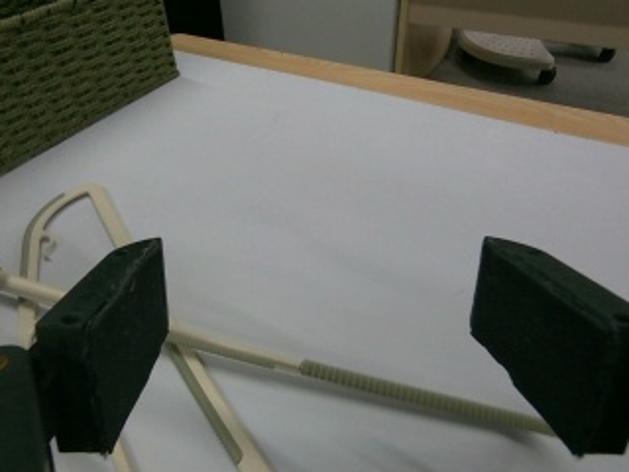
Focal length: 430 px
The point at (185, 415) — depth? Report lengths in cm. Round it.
22 cm
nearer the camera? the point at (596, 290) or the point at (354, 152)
The point at (596, 290)
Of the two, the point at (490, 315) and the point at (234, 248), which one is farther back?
The point at (234, 248)
